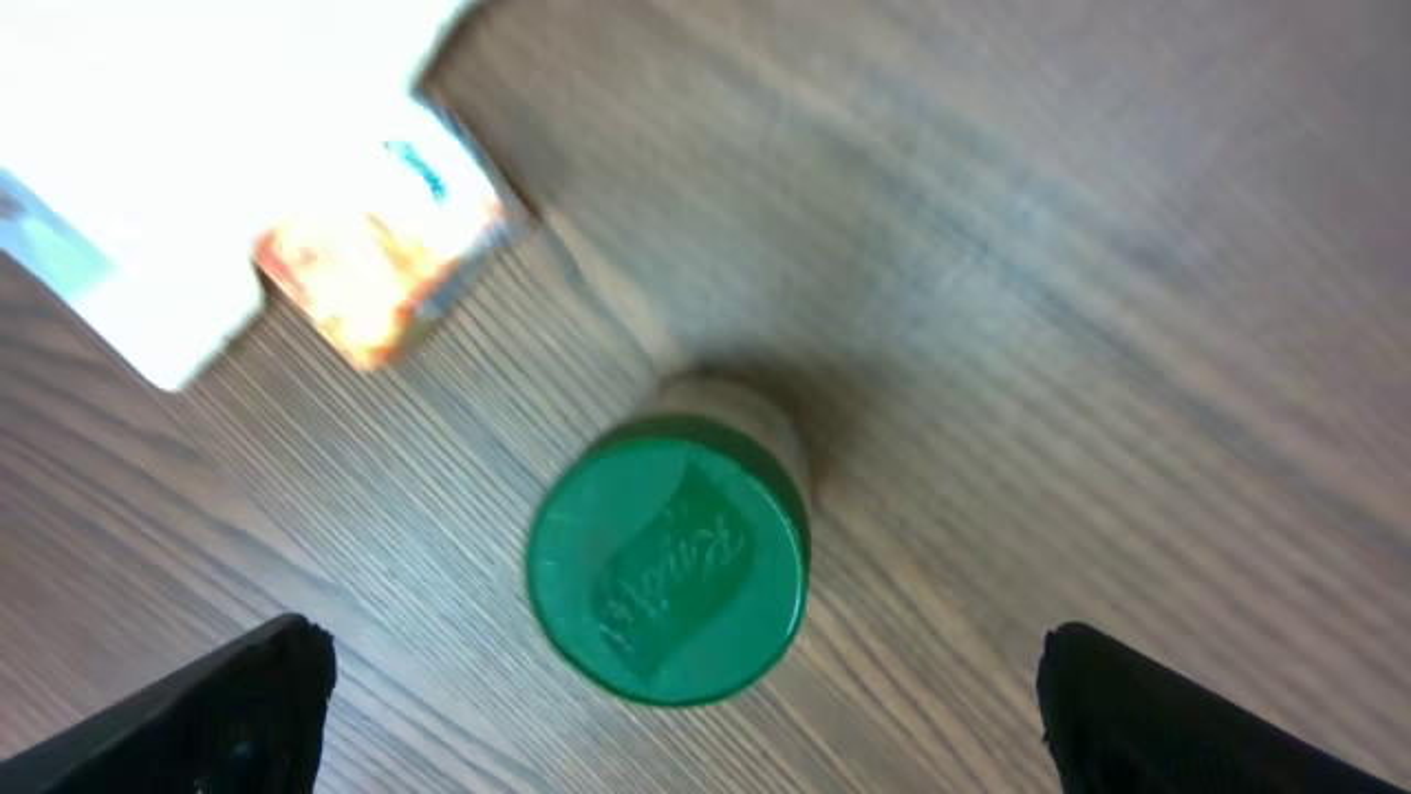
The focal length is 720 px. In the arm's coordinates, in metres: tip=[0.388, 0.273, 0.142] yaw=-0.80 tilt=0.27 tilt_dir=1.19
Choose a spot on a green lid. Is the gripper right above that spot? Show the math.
Green lid: at (669, 541)
Where the gripper would land: (732, 501)
Offset right in the image ≈ -0.014 m
Offset up in the image ≈ -0.010 m
Image right, in the arm's axes = (cos(yaw), sin(yaw)) = (cos(-0.80), sin(-0.80)) = (0.697, -0.717)
Image up, in the arm's axes = (-sin(yaw), cos(yaw)) = (0.717, 0.697)
Move = offset right · image right + offset up · image up = -0.014 · (0.697, -0.717) + (-0.010) · (0.717, 0.697) = (-0.017, 0.003) m
Target = tip + move = (0.388, 0.273) + (-0.017, 0.003) = (0.371, 0.276) m
Distance to move = √((-0.017)² + 0.003²) = 0.017 m
Lined up (within 0.02 m)? 0.017 < 0.02, so yes
